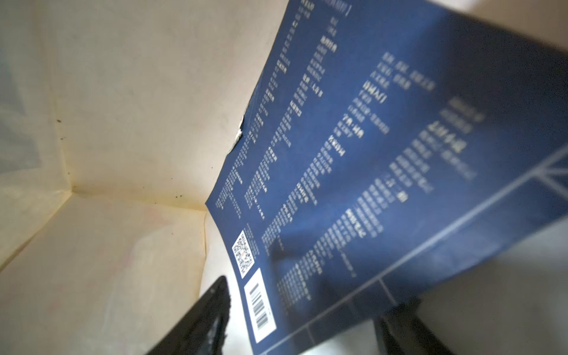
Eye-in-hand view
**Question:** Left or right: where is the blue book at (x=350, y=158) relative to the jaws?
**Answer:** right

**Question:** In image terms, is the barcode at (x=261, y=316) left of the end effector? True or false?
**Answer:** true

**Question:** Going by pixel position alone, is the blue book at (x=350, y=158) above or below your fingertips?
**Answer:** above

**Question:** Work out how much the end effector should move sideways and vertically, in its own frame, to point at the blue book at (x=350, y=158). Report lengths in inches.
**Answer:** right by 1.0 inches, up by 2.1 inches

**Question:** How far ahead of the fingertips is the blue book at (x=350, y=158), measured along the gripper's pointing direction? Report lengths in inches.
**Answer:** 0.8 inches

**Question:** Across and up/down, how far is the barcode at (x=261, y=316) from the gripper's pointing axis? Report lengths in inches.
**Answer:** left by 0.8 inches, down by 1.7 inches

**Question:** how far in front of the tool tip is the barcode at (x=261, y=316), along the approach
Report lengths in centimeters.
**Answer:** 1.2 centimeters

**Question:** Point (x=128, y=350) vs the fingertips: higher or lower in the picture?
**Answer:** lower

